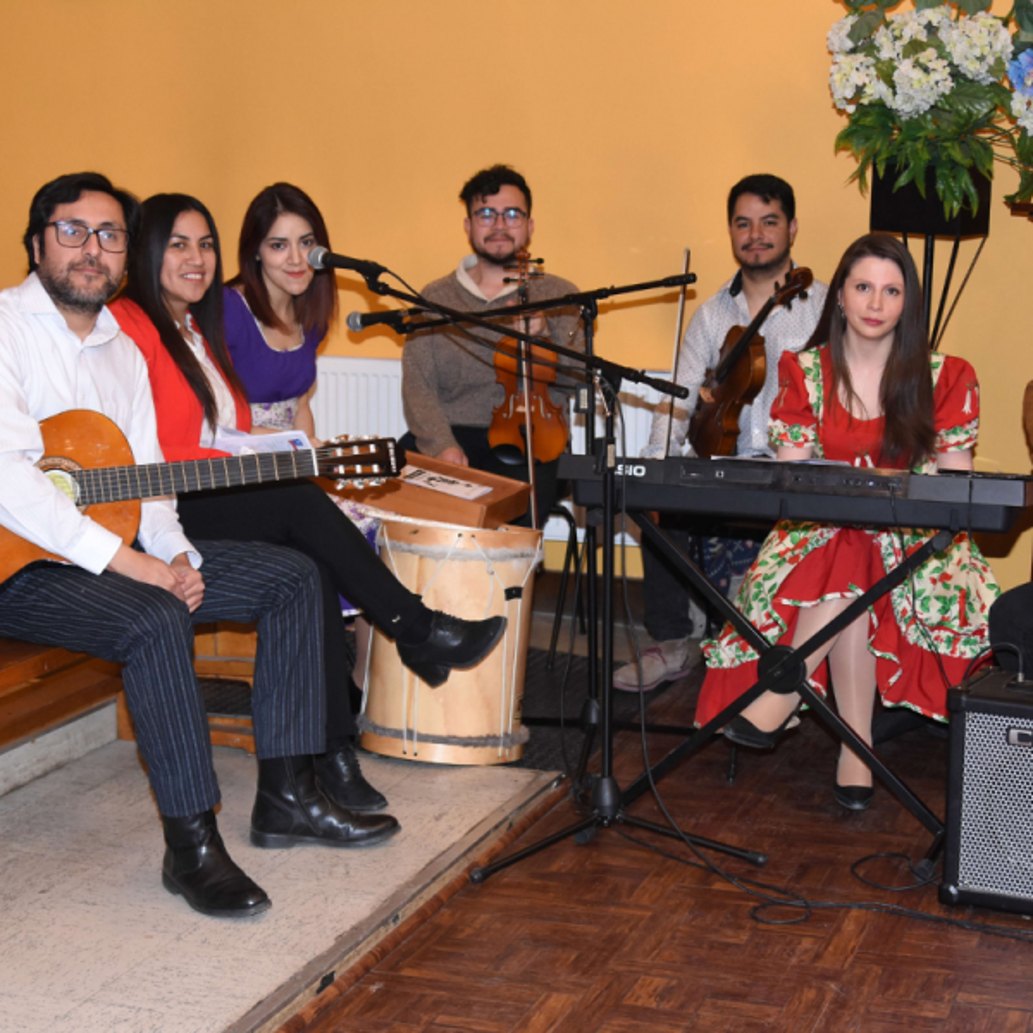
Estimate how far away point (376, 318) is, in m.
2.745
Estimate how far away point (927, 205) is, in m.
4.020
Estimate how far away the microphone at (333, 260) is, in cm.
260.5
